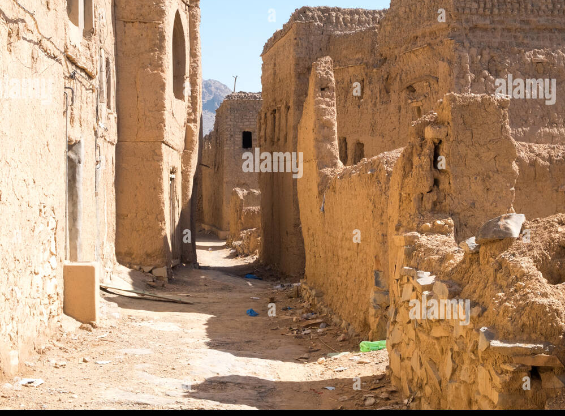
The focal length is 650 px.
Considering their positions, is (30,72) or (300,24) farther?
(300,24)

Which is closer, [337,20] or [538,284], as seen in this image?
[538,284]

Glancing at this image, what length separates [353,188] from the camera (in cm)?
843

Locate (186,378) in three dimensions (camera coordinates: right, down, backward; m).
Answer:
(-0.92, 1.63, -6.25)

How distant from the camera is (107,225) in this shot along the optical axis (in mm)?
11444

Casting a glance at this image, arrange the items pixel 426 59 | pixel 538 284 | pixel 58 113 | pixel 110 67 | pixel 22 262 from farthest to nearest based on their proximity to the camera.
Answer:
pixel 426 59 → pixel 110 67 → pixel 58 113 → pixel 22 262 → pixel 538 284

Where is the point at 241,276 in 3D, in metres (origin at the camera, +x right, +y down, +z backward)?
(-1.04, 1.72, -16.32)

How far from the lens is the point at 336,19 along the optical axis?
1661cm

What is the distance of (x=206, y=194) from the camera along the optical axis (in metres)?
31.8

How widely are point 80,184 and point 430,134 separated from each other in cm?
505

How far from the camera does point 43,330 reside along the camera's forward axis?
22.4ft

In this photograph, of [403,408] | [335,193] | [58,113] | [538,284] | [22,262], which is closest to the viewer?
[538,284]

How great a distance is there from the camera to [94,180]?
991cm

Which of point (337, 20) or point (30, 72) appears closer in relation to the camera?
point (30, 72)

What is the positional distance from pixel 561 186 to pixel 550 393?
764 cm

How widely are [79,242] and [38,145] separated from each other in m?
2.36

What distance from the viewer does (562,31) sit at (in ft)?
47.1

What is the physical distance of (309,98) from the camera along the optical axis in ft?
36.8

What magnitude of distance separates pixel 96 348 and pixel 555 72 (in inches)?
458

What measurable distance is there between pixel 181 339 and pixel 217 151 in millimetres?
21117

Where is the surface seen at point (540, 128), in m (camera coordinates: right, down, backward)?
(5.61, -1.73, -14.11)

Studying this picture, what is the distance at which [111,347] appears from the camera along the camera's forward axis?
7.37m
